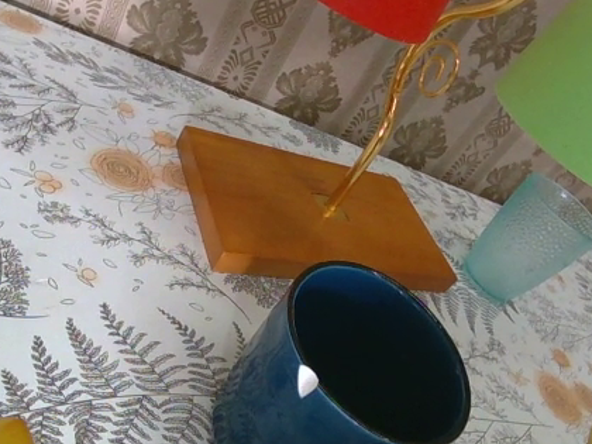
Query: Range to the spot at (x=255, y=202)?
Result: Roughly 37.0 cm.
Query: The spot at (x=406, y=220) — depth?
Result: Roughly 46.3 cm.
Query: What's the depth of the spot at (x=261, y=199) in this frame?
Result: Roughly 37.5 cm.
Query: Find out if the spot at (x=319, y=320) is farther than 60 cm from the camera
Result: No.
